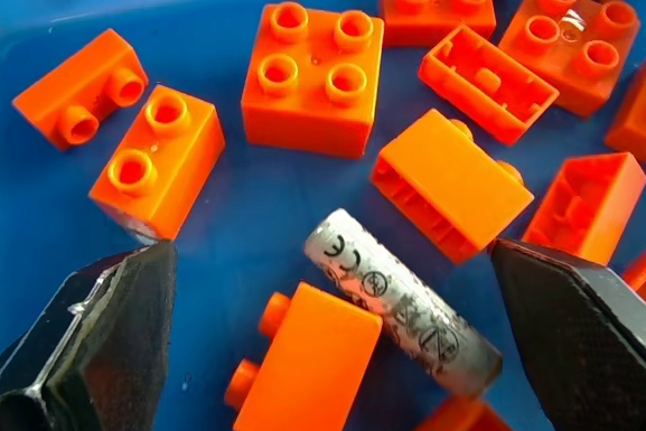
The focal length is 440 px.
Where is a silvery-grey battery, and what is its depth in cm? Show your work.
Pixel: (420, 322)
Endpoints: (318, 227), (487, 384)
Size in pixels = sqrt((487 - 318)^2 + (384 - 227)^2) = 231 px
Real size ≈ 4.5 cm
Distance from the camera = focal length * real size / size in pixels = 440 * 4.5 / 231 = 8.6 cm
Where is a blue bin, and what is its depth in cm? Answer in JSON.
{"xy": [17, 3], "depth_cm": 12.4}
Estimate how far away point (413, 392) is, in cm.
9.4
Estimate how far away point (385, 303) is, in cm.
9.0
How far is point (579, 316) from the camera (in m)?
0.068
